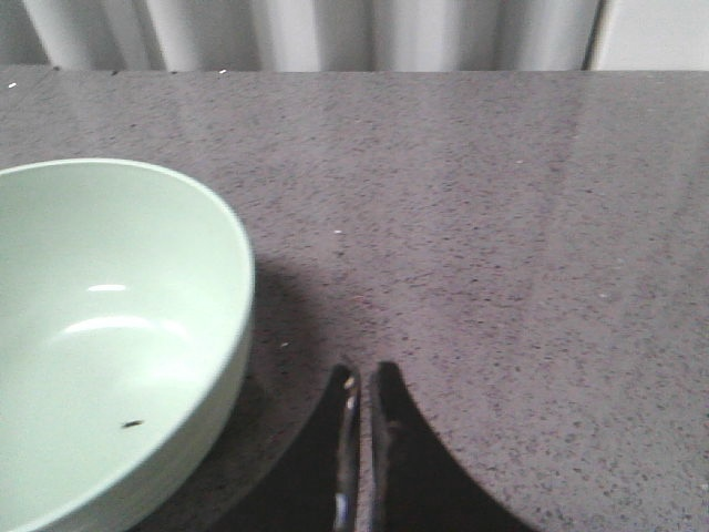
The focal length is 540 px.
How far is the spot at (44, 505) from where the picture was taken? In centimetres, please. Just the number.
24.6
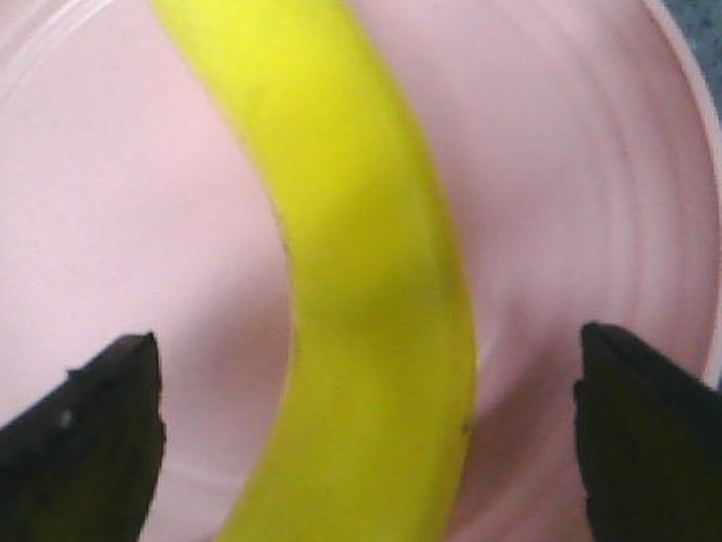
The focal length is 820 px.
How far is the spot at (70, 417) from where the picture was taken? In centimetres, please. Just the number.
8.8
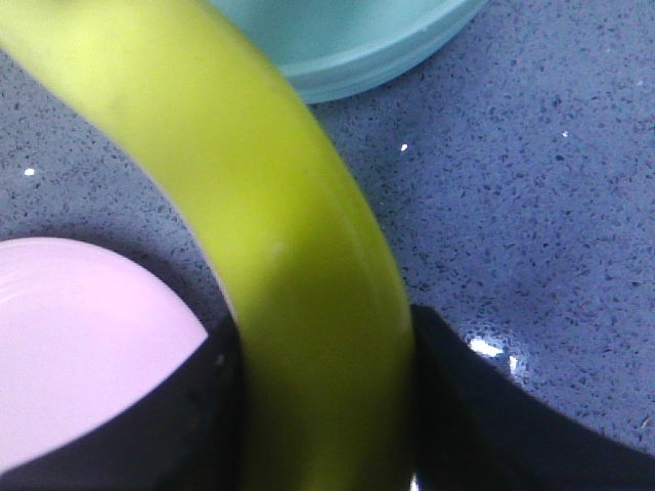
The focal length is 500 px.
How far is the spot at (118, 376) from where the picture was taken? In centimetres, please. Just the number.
23.1
